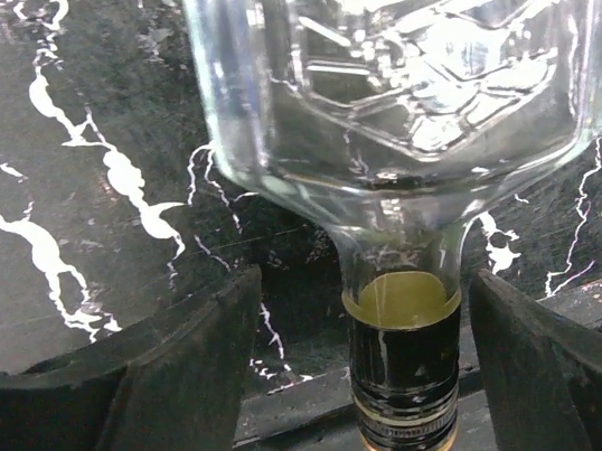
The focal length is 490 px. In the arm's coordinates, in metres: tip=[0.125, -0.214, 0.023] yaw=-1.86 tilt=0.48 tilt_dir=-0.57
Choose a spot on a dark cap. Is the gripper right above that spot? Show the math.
Dark cap: at (403, 395)
Where the gripper would land: (362, 279)
Gap right in the picture: about 0.007 m
Gap up in the picture: about -0.016 m
Picture right, in the arm's axes = (cos(yaw), sin(yaw)) = (cos(-1.86), sin(-1.86)) = (-0.285, -0.958)
Picture up, in the arm's axes = (-sin(yaw), cos(yaw)) = (0.958, -0.285)
Move = gap right * picture right + gap up * picture up = 0.007 * (-0.285, -0.958) + (-0.016) * (0.958, -0.285) = (-0.017, -0.002) m
New position = tip + move = (0.125, -0.214) + (-0.017, -0.002) = (0.108, -0.216) m
Length of the move = sqrt((-0.017)^2 + (-0.002)^2) = 0.017 m
Lined up (within 0.02 m)? 0.017 < 0.02, so yes
